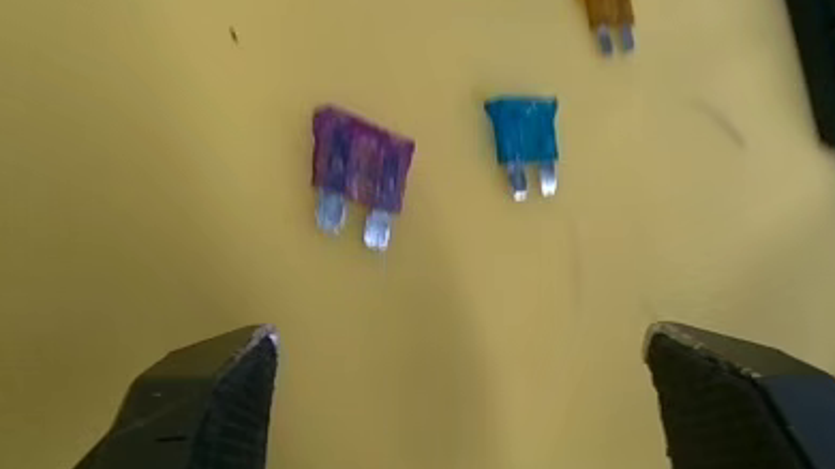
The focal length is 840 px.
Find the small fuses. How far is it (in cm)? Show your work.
Pixel: (523, 133)
Edge pixels: (521, 97), (521, 200)
Size in pixels = 200 - 97 = 103 px
Real size ~ 2.1 cm
Depth = focal length * real size / size in pixels = 840 * 2.1 / 103 = 17.1 cm
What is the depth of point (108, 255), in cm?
10.7
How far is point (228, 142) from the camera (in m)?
0.121
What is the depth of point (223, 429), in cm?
7.5
